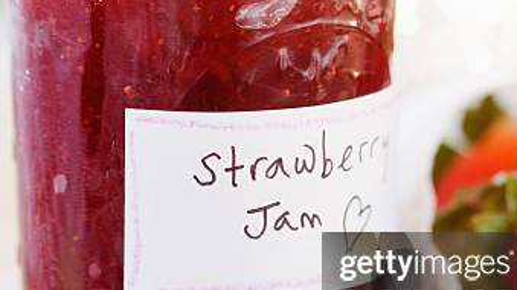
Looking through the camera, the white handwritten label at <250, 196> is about 42 centimeters away.
